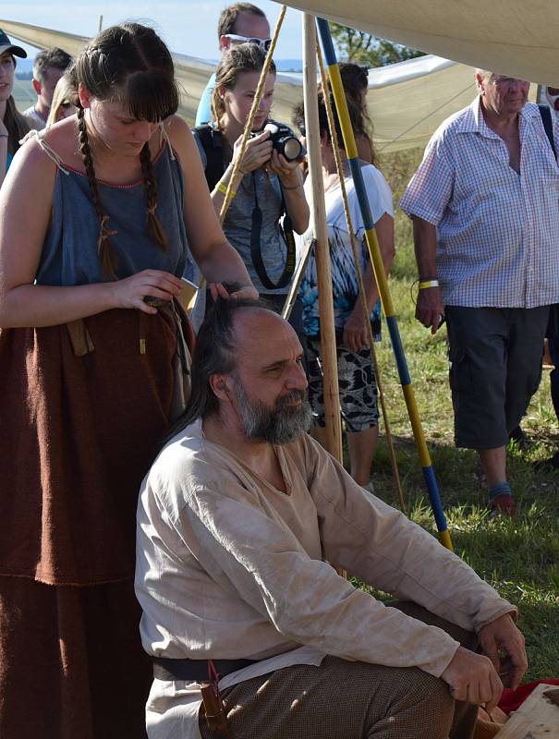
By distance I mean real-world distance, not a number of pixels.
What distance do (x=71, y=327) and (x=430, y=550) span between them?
105cm

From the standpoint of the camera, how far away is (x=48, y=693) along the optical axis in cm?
252

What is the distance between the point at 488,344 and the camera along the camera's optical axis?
4488 mm

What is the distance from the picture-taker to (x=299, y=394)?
2.48 m

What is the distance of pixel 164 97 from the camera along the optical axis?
89.7 inches

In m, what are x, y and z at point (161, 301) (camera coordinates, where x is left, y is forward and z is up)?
(0.28, 2.42, 0.16)

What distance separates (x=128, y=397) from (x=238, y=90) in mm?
1652

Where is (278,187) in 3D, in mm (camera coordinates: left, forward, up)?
(3, 3762, 658)

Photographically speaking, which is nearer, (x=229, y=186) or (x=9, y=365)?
(x=9, y=365)

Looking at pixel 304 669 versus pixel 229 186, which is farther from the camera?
pixel 229 186

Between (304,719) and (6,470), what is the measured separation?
92 centimetres

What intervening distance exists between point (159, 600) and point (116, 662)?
0.39m

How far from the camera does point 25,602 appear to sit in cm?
248

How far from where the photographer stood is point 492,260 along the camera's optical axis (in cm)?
447

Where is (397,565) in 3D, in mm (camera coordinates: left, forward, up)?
(-299, 2619, -496)

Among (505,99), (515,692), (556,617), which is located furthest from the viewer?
(505,99)

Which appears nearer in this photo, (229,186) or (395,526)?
(395,526)

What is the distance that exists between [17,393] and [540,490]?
10.1ft

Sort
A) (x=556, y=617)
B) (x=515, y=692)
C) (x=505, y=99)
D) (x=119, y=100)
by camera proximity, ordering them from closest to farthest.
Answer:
(x=119, y=100) < (x=515, y=692) < (x=556, y=617) < (x=505, y=99)

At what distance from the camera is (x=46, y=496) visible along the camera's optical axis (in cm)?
241

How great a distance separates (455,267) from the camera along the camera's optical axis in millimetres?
4582

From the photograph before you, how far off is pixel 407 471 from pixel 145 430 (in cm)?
282

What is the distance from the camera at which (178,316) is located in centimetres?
264
